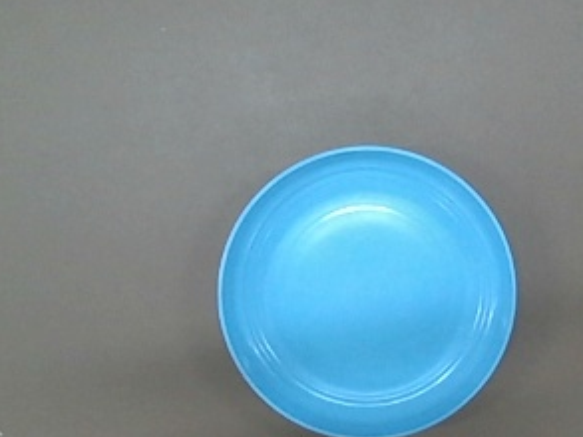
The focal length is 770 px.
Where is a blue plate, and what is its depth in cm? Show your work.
Location: (367, 292)
Endpoints: (217, 293), (516, 293)
Apparent span = 516 - 217 = 299 px
True span ≈ 19.8 cm
Depth = focal length * true span / apparent span = 770 * 19.8 / 299 = 51.0 cm
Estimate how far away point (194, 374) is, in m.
0.541
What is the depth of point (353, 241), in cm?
52.5
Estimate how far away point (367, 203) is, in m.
0.522
